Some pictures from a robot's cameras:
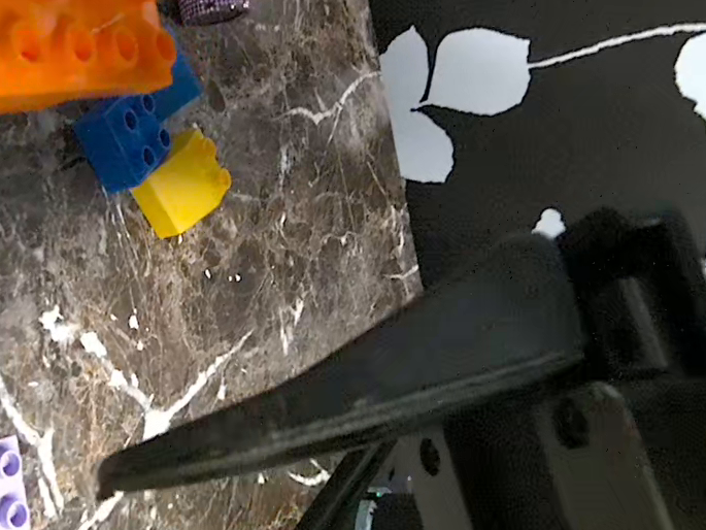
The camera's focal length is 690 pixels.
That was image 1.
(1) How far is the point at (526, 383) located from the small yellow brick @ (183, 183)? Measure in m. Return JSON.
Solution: {"value_m": 0.227}
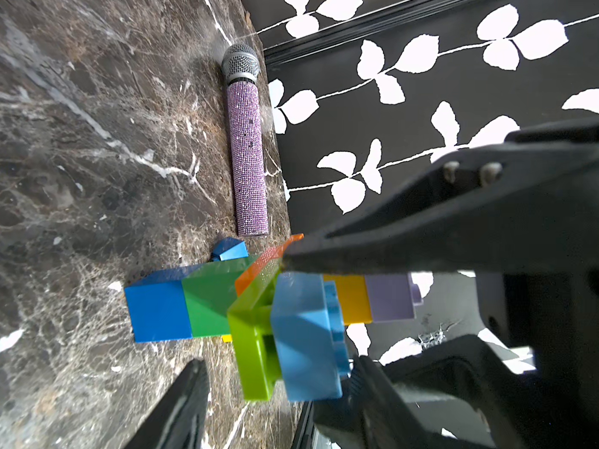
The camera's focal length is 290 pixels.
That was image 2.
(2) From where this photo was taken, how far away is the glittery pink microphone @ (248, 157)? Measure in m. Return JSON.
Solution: {"value_m": 0.337}
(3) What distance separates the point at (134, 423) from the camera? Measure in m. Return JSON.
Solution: {"value_m": 0.158}
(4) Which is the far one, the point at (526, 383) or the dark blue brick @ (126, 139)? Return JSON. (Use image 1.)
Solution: {"value": "dark blue brick @ (126, 139)"}
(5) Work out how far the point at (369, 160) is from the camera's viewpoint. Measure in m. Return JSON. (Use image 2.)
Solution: {"value_m": 0.696}
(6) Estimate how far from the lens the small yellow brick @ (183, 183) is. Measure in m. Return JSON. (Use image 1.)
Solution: {"value_m": 0.317}
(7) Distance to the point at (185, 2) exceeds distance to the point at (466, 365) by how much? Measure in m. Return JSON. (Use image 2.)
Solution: {"value_m": 0.170}
